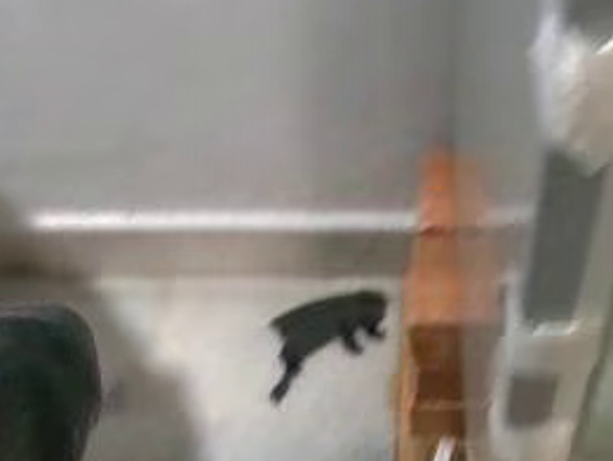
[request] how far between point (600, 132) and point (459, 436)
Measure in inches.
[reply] 24.3 in
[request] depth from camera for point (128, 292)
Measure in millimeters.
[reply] 1001 mm
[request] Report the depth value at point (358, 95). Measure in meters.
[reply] 0.833 m
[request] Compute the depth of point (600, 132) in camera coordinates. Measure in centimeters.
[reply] 25.7 cm
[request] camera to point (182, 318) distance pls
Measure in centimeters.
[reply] 97.5 cm
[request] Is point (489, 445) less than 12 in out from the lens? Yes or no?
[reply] no
